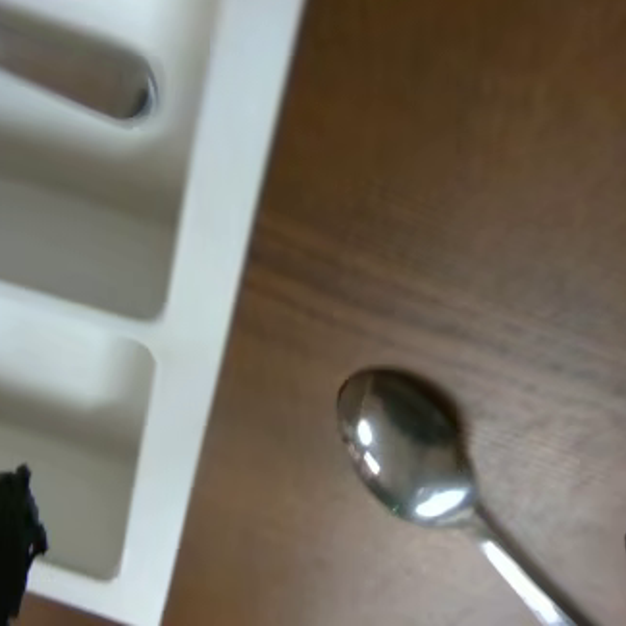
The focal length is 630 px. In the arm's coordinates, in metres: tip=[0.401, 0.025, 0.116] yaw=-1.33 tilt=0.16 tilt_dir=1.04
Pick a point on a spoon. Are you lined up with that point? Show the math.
Spoon: at (395, 413)
Going straight down, the gripper lands at: (372, 268)
Error right in the image ≈ 0.010 m
Error up in the image ≈ -0.056 m
Image right, in the arm's axes = (cos(yaw), sin(yaw)) = (cos(-1.33), sin(-1.33)) = (0.238, -0.971)
Image up, in the arm's axes = (-sin(yaw), cos(yaw)) = (0.971, 0.238)
Move = error right × image right + error up × image up = 0.010 × (0.238, -0.971) + (-0.056) × (0.971, 0.238) = (-0.052, -0.023) m
Goal = tip + move = (0.401, 0.025) + (-0.052, -0.023) = (0.349, 0.002) m
Distance to move = √((-0.052)² + (-0.023)²) = 0.057 m
Lined up (within 0.02 m)? 0.057 ≥ 0.02, so no
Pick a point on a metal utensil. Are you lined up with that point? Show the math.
Metal utensil: at (70, 64)
Going straight down, the gripper lands at: (372, 268)
Error right in the image ≈ -0.097 m
Error up in the image ≈ 0.065 m
Image right, in the arm's axes = (cos(yaw), sin(yaw)) = (cos(-1.33), sin(-1.33)) = (0.238, -0.971)
Image up, in the arm's axes = (-sin(yaw), cos(yaw)) = (0.971, 0.238)
Move = error right × image right + error up × image up = -0.097 × (0.238, -0.971) + 0.065 × (0.971, 0.238) = (0.040, 0.110) m
Goal = tip + move = (0.401, 0.025) + (0.040, 0.110) = (0.441, 0.135) m
Distance to move = √(0.040² + 0.110²) = 0.117 m
Lined up (within 0.02 m)? 0.117 ≥ 0.02, so no
